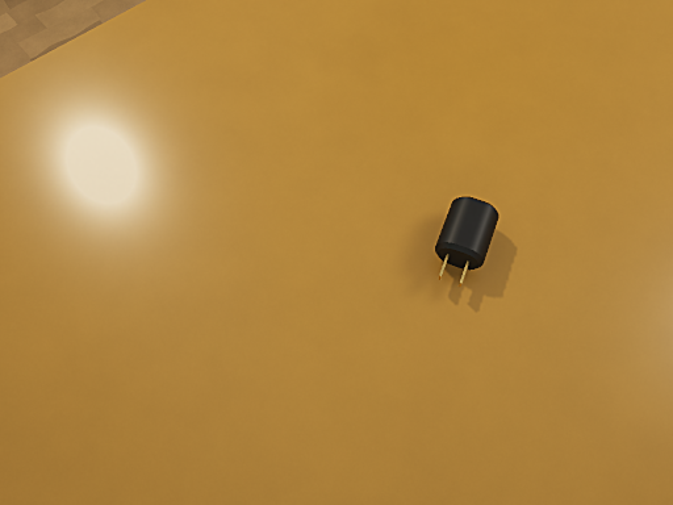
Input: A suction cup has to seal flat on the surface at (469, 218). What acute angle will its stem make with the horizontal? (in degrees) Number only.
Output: 88
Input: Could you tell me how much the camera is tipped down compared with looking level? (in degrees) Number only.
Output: 64
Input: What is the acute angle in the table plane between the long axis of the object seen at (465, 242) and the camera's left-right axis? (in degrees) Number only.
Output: 68
